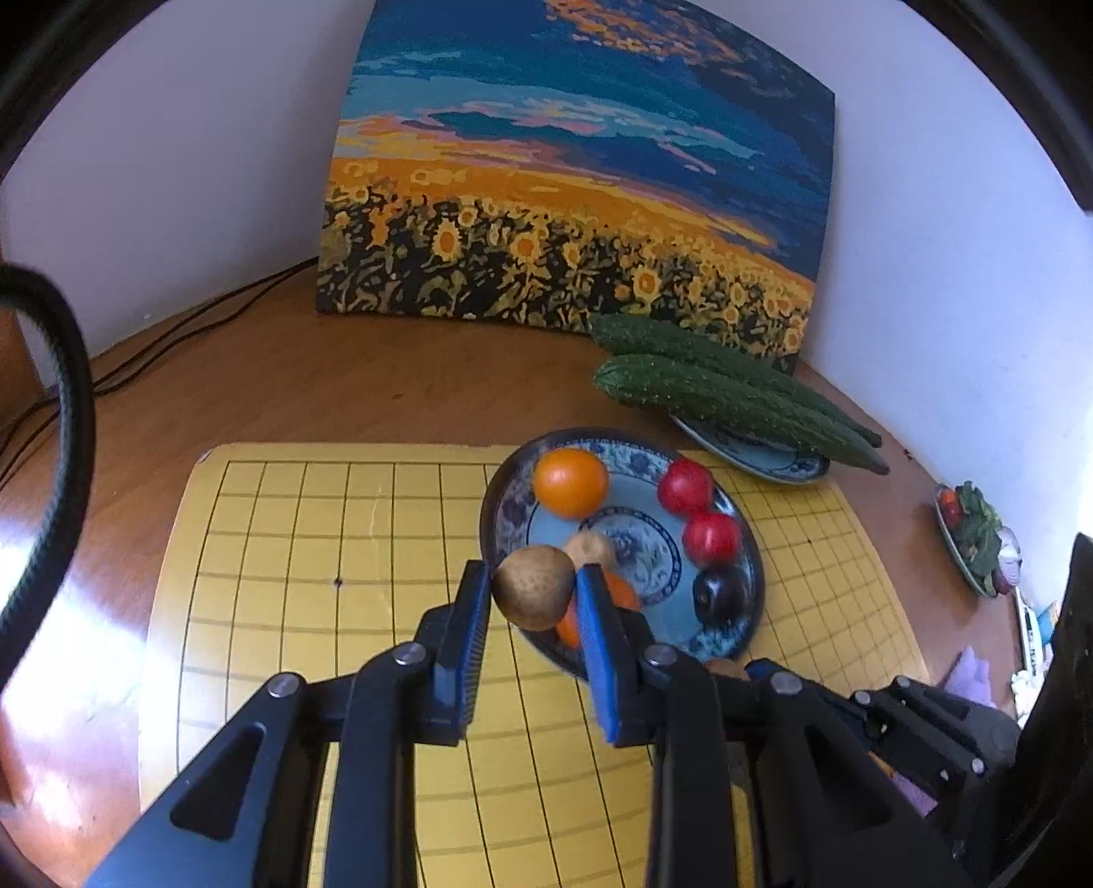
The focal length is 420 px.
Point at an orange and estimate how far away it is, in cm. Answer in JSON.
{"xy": [571, 479], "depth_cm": 18.2}
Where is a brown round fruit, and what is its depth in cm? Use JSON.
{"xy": [533, 580], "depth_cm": 11.5}
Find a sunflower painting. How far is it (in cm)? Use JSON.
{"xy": [537, 161], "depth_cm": 26.5}
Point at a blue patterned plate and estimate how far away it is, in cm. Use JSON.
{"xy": [768, 454], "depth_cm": 27.9}
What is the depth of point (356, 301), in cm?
29.4
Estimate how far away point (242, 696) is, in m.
0.113
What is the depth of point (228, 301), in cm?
28.4
